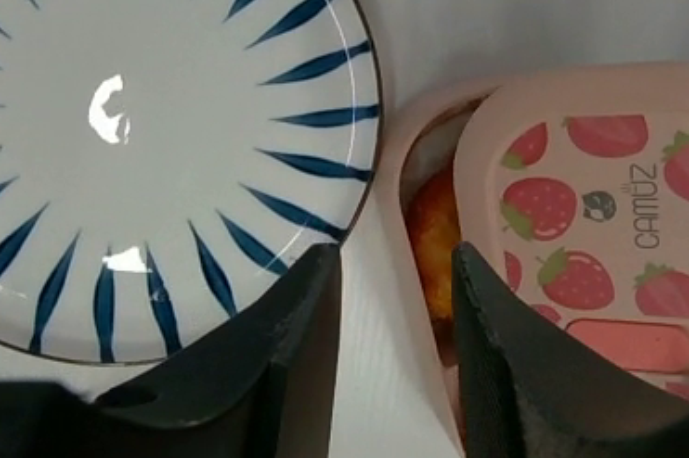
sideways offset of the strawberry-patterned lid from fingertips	Right by 70 millimetres.
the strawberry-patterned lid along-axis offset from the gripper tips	48 millimetres.
